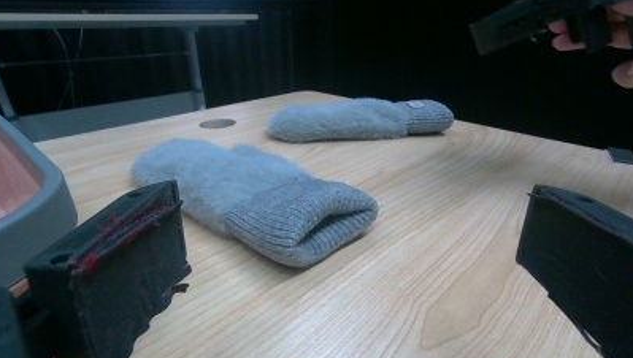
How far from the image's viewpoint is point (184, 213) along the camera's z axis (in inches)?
10.15

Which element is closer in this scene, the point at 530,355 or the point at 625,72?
the point at 530,355

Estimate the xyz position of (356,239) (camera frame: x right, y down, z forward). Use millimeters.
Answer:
(26, 41, 230)

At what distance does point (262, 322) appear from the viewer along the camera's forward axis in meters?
0.167

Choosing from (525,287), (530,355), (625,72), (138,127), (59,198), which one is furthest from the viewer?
(138,127)

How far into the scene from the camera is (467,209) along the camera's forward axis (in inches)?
10.39

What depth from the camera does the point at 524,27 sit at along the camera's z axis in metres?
0.233

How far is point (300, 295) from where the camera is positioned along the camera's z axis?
183mm

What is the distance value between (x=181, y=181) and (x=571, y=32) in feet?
1.043

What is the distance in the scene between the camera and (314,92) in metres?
0.677

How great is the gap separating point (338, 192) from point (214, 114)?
377mm

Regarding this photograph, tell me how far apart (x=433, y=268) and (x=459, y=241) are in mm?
37

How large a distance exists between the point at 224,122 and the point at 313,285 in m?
0.351

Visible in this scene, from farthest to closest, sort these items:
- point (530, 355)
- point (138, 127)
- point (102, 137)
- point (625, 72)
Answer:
point (138, 127), point (102, 137), point (625, 72), point (530, 355)

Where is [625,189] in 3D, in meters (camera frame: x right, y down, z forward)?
(0.266, 0.009, 0.292)

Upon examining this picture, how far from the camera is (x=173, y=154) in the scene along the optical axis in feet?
0.940

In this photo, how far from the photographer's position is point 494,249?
8.59 inches

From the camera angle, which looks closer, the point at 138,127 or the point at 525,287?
the point at 525,287

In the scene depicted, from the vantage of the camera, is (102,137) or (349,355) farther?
(102,137)

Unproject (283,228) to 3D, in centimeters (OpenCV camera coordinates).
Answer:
(-1.8, 2.7, 18.7)

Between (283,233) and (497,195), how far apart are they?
7.72 inches

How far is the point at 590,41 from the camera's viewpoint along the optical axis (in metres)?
0.232

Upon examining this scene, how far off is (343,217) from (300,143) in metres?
0.201
